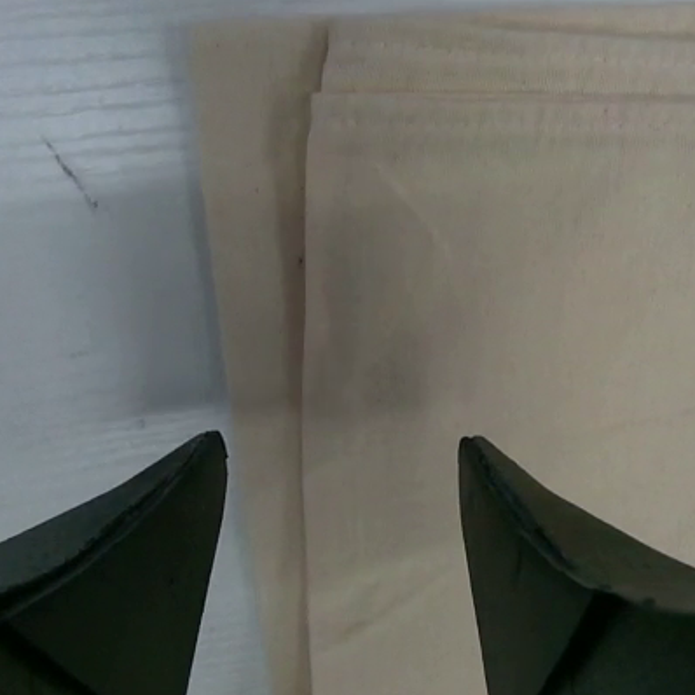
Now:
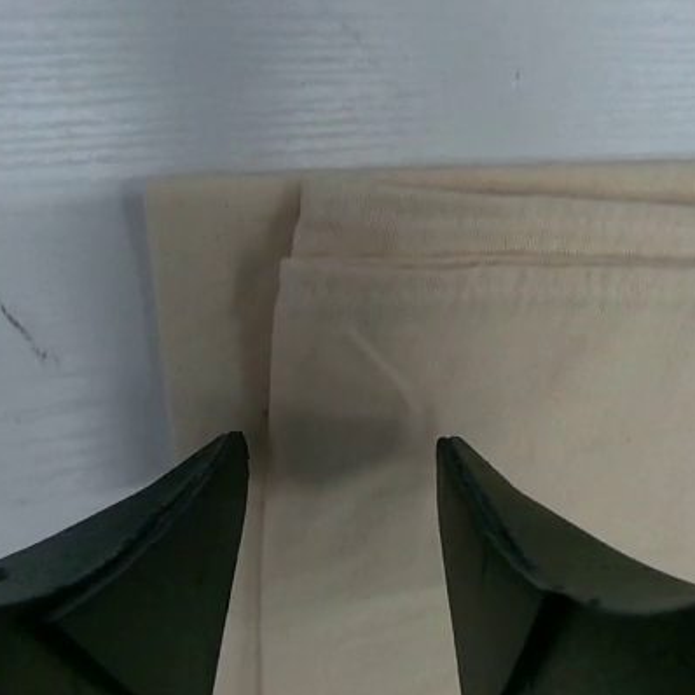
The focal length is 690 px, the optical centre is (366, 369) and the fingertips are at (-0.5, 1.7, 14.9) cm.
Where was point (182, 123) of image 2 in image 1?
out of view
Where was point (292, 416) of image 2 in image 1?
[328, 251]
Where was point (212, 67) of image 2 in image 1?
out of view
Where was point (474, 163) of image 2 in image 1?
[494, 7]
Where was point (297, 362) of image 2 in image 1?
[329, 195]
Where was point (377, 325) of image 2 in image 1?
[404, 160]
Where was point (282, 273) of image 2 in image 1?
[313, 105]
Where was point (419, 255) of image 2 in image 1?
[442, 91]
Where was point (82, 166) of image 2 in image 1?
[127, 14]
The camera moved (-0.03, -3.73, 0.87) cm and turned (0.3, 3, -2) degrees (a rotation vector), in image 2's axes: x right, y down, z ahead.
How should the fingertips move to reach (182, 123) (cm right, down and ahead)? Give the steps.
Match in image 1: out of view, so can't triangulate
Estimated depth ≈ 13.2 cm
Right of the camera = (x − centre x) × depth / focal length = (182 − 366) × 13.2 / 690 = -3.5 cm
Down from the camera = (y − centre y) × depth / focal length = (123 − 369) × 13.2 / 690 = -4.7 cm
Offset = (right, down, depth) − fingertips = (-3.5, -4.7, 13.2) − (-0.5, 1.7, 14.9) = (-3.0, -6.4, -1.7) cm
Between the fingers? no
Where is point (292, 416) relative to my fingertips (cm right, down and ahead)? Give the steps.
Match in image 1: (328, 251)
Lens distortion: small
Corrected for the turn = (328, 251) rotated by (-0.3, -3, 2) degrees = (296, 252)
Disparity in y = 252 − 416 = -164 px
Pixels from centre = 252 − 369 = -117 px
Depth = (focal length × move down − pixels from centre × move ahead) / disparity = (690 × (-3.73) − (-117) × 0.87) / (-164) = (-2573.7 − (-101.79)) / (-164) = -2471.91 / (-164) = 15.1 cm
Right of the camera = (x − centre x) × depth / focal length = (292 − 366) × 15.1 / 690 = -1.6 cm
Down from the camera = (y − centre y) × depth / focal length = (416 − 369) × 15.1 / 690 = 1.0 cm
Offset = (right, down, depth) − fingertips = (-1.6, 1.0, 15.1) − (-0.5, 1.7, 14.9) = (-1.1, -0.7, 0.2) cm
Between the fingers? maybe
